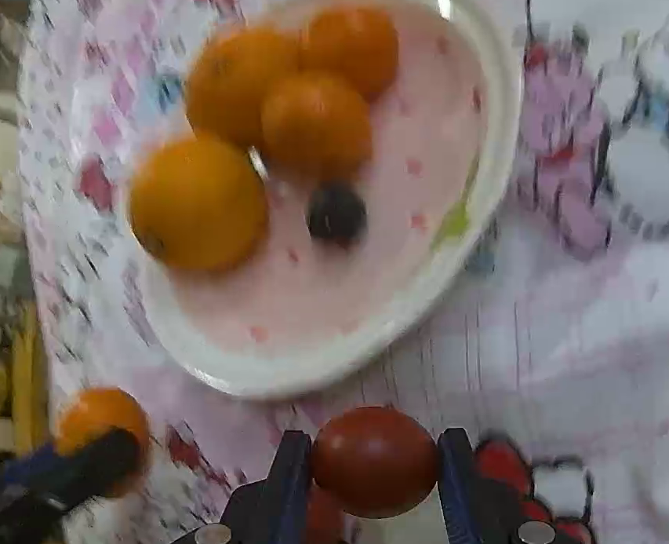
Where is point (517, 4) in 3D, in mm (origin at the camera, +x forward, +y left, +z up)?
(161, -69, 108)

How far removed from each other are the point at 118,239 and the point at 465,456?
0.803ft

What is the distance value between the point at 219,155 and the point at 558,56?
0.444ft

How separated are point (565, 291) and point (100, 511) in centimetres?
26.6

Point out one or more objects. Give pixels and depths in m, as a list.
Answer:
- red tomato [375,461]: 0.106 m

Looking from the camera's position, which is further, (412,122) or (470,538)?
(412,122)

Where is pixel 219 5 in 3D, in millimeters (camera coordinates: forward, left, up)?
(282, 79, 179)

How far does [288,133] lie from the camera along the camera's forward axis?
0.181 meters

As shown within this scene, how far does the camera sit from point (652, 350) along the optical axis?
108 millimetres

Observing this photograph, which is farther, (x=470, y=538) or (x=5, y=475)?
(x=5, y=475)

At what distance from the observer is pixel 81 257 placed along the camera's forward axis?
0.279 m

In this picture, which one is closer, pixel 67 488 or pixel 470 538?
pixel 470 538

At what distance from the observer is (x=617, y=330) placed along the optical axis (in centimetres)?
11.7

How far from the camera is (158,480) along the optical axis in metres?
0.219

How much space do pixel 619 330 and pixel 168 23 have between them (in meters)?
0.356

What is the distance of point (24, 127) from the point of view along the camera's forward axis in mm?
396

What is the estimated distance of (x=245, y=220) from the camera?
0.198m

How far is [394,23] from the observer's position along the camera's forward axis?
0.616 feet
